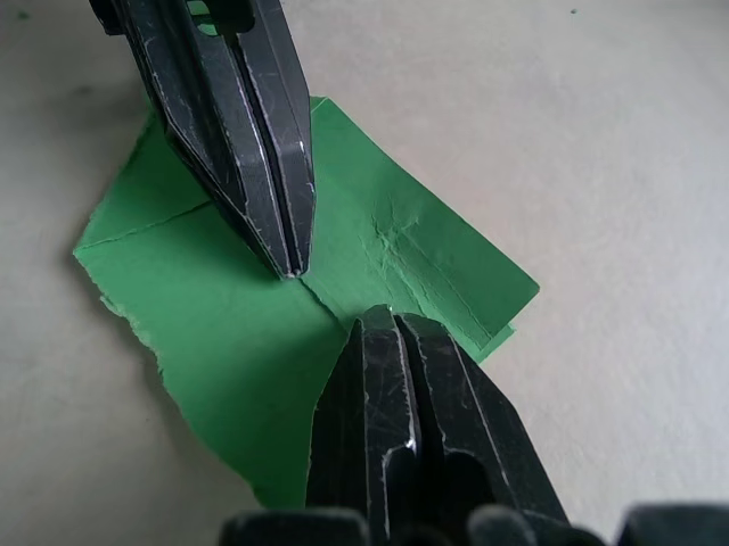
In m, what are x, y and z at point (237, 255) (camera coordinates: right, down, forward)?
(-0.030, -0.003, 0.106)

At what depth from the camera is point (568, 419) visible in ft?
0.335

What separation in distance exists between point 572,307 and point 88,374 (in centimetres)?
11.3

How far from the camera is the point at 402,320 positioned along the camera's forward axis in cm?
9.3

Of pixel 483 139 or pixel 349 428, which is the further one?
pixel 483 139

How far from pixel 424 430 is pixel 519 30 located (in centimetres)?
15.6

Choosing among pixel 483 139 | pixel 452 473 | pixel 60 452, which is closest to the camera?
pixel 452 473

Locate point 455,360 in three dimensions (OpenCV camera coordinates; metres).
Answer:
(0.015, 0.015, 0.073)

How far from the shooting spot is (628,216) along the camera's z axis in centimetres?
13.1

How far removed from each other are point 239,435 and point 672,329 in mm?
111

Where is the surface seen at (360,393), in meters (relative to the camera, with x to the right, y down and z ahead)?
(-0.001, 0.018, 0.064)

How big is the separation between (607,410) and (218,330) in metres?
0.092

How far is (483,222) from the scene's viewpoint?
0.124 m

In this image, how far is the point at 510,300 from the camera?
111 mm

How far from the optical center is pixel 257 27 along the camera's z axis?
0.095 m

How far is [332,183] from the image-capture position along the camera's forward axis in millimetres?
123

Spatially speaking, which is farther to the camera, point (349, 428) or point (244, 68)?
point (244, 68)

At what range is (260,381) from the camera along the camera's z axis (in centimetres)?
9.5

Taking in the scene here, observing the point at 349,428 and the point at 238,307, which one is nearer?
the point at 349,428

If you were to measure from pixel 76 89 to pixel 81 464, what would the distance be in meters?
0.093

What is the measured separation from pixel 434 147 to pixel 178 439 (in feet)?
0.326

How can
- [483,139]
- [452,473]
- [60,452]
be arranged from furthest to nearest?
[483,139], [60,452], [452,473]

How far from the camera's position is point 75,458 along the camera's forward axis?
0.083m
